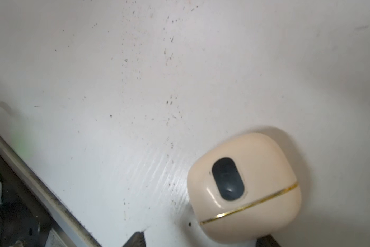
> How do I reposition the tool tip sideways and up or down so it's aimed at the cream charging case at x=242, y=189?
right 2.0 centimetres, up 3.3 centimetres
